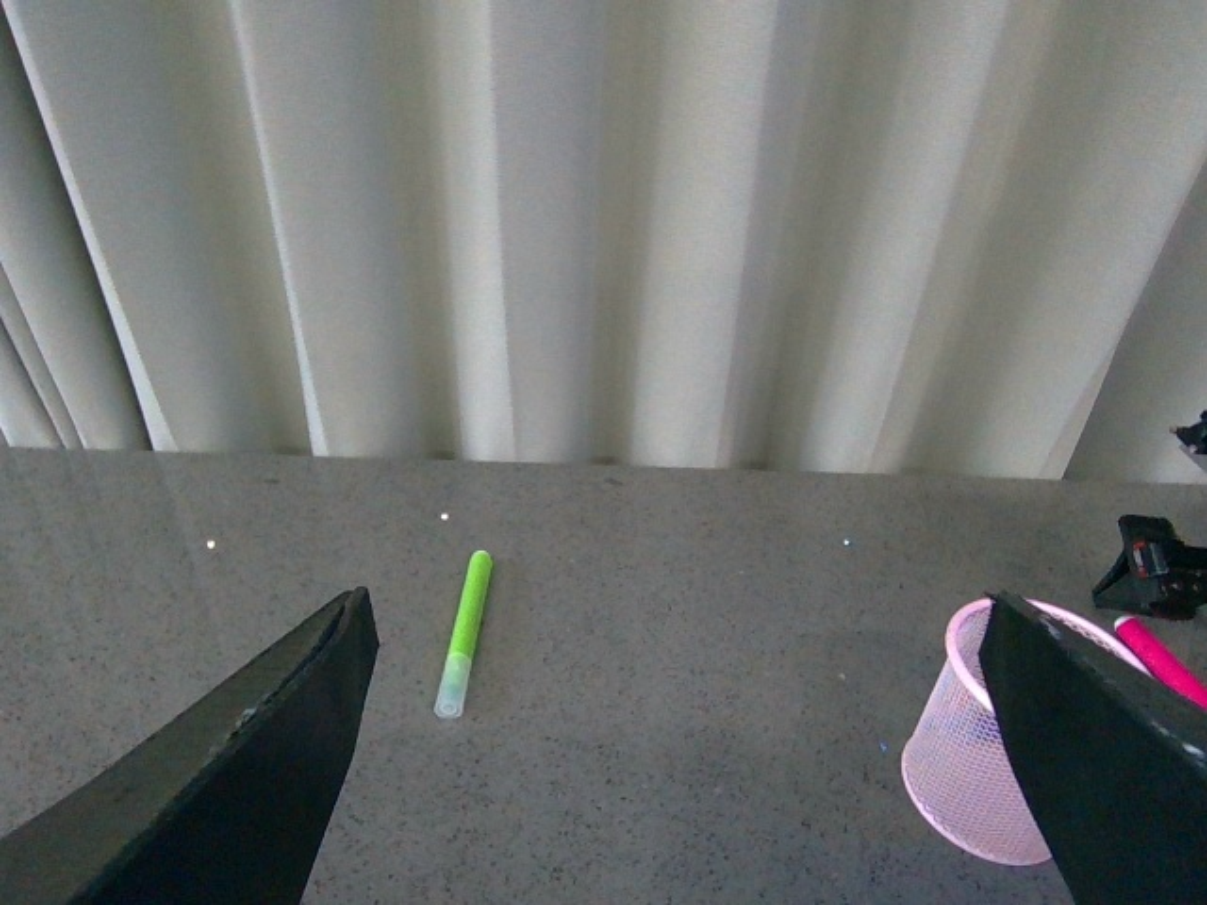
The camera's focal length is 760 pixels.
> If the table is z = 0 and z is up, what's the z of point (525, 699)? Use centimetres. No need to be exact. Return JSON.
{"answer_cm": 0}
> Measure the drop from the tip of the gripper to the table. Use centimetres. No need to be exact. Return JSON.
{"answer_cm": 28}
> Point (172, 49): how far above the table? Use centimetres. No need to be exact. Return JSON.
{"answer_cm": 31}
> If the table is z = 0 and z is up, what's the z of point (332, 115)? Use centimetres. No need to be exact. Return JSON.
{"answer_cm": 27}
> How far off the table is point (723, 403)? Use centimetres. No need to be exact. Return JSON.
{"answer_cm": 7}
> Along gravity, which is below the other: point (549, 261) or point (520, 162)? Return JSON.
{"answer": "point (549, 261)"}
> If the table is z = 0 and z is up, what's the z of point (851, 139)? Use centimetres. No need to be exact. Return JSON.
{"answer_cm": 27}
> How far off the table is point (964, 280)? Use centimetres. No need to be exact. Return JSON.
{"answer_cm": 17}
